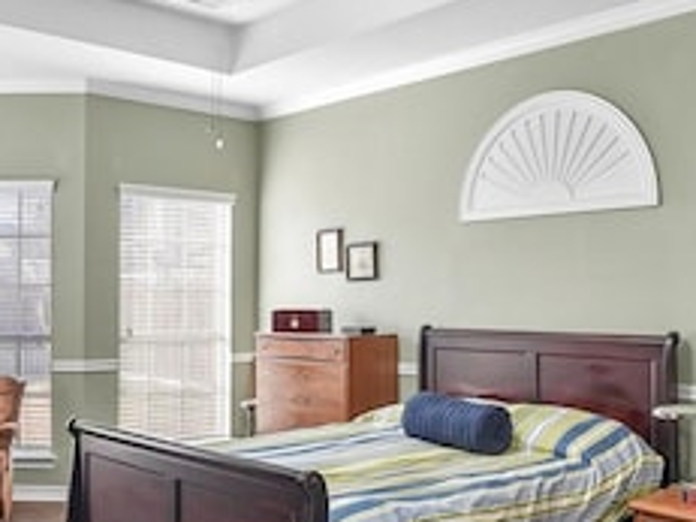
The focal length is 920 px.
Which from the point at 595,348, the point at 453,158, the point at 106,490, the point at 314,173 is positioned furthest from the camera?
the point at 314,173

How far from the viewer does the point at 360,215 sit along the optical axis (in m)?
6.10

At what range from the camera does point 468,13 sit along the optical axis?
15.5 ft

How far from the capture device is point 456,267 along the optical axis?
545 centimetres

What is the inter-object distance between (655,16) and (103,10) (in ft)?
9.61

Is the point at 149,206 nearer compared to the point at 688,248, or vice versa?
the point at 688,248

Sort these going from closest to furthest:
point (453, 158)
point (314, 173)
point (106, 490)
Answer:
1. point (106, 490)
2. point (453, 158)
3. point (314, 173)

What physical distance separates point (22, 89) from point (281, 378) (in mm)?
2548

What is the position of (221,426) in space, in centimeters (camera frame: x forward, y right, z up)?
(674, -93, -123)

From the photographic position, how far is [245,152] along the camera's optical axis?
6.95 metres

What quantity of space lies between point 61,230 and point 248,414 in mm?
1896

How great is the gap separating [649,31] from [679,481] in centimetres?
216

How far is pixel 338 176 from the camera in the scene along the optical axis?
20.6ft

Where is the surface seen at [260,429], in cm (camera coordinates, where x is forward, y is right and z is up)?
(589, -56, -109)

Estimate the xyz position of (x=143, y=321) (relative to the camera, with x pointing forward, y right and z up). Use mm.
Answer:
(6413, -1430, -428)

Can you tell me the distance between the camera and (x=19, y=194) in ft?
20.0

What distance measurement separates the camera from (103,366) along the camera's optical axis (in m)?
6.16

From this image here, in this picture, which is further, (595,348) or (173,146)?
(173,146)

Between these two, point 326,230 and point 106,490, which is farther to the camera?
point 326,230

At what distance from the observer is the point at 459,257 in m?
5.44

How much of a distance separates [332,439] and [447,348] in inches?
47.3

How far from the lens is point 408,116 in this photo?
579cm

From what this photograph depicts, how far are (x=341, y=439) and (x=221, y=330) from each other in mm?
2557
